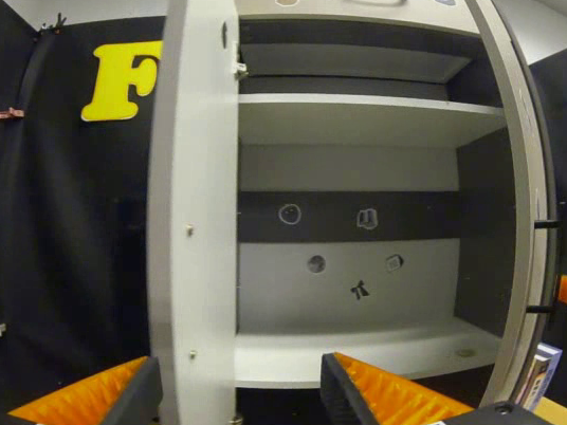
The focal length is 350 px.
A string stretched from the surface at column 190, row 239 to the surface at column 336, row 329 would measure 0.552 metres.
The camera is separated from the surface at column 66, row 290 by 0.795 metres.
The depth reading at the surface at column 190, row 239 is 0.213 metres.
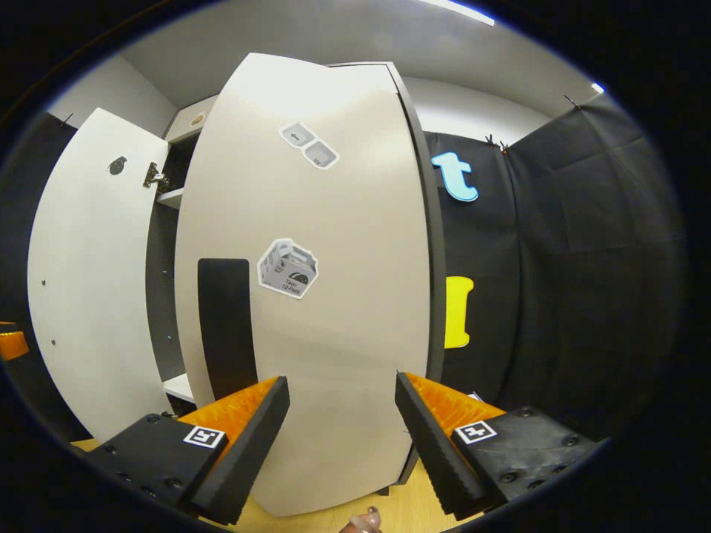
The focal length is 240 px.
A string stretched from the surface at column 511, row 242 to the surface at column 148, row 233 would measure 1.270 metres.
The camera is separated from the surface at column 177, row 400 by 0.316 metres.
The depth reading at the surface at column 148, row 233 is 0.318 metres.
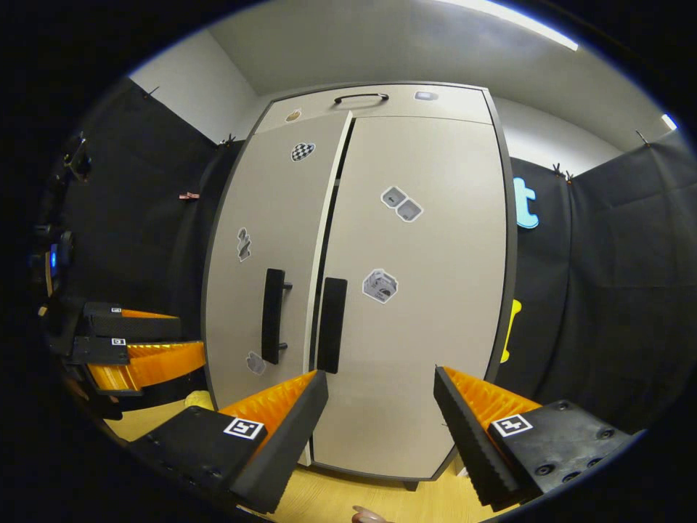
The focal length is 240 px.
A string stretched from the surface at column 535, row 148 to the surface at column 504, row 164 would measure 1.198 metres.
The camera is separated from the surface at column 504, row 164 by 0.275 metres.
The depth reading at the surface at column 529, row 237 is 0.808 metres.
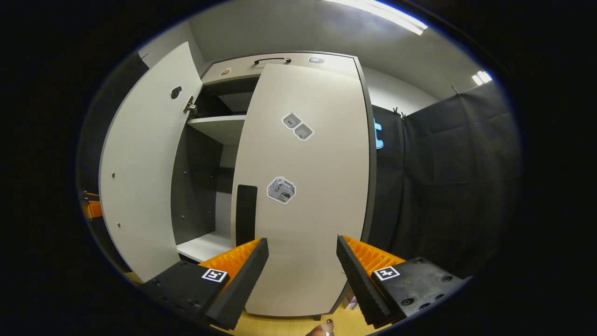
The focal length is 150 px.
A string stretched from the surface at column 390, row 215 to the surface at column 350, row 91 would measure 0.995 metres.
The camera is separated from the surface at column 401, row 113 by 1.059 metres.
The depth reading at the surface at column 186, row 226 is 0.350 metres.
